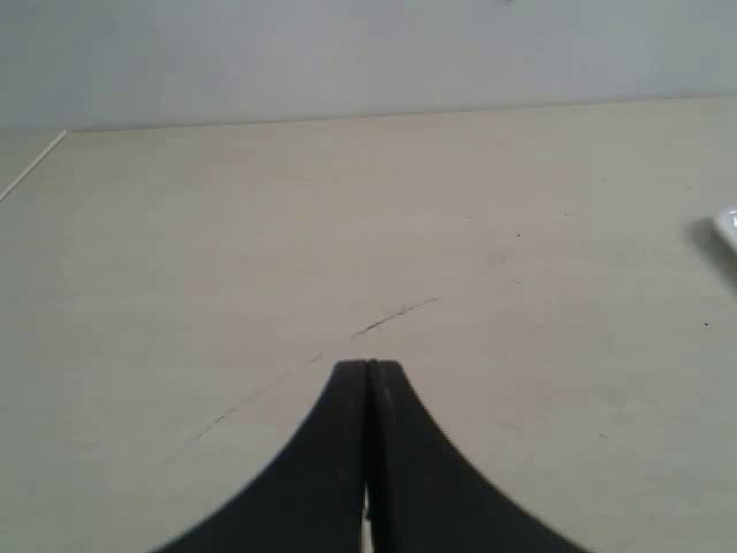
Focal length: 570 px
From the camera, how far is the tray at [726, 227] (meters)? Looks like 0.434 metres.
Tell me the distance from the viewpoint to the point at [331, 307]. Give it in meters. About 0.399 metres from the camera.
i need the depth for the scratch at [397, 315]
Give it in meters. 0.388 metres.
Can you tell how far the point at [630, 429] is from the camera (meters)? 0.306 metres.
